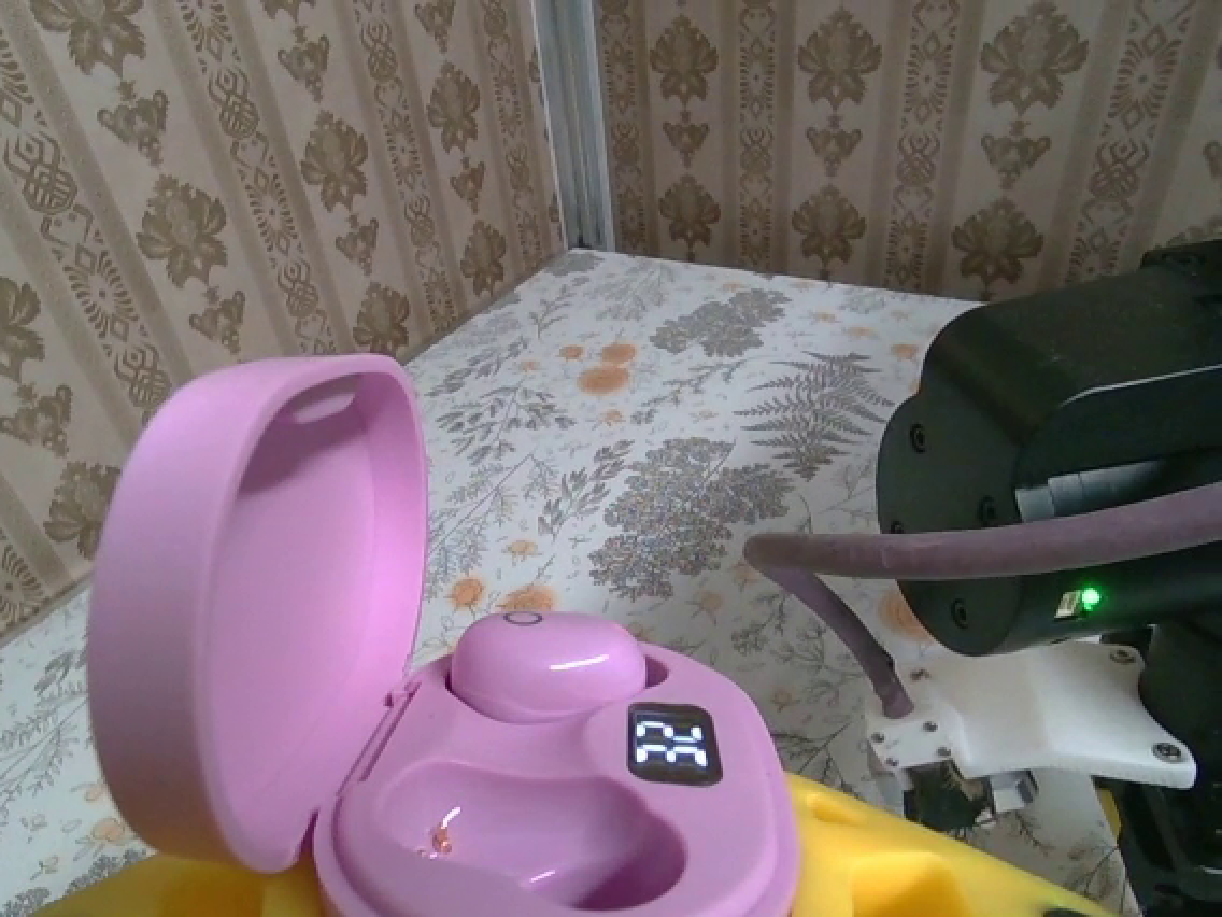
- Any idea how wide the pink earbud @ column 526, row 668 is? (Unit: cm) Leave out the unit.
= 1.2
- Compute the depth of the pink earbud @ column 526, row 668 in camera coordinates. (Unit: cm) Leave out the unit.
= 8.5
- Length of the straight line joining the pink earbud @ column 526, row 668 and the pink charging case @ column 545, row 823? (Unit: cm) Leave out the unit.
= 1.7
- Let me know the length of the pink earbud @ column 526, row 668. (Unit: cm) Leave out the unit.
= 2.0
- How far is the pink charging case @ column 545, row 823 from where the picture was taken? (Unit: cm) Leave out the unit.
= 7.2
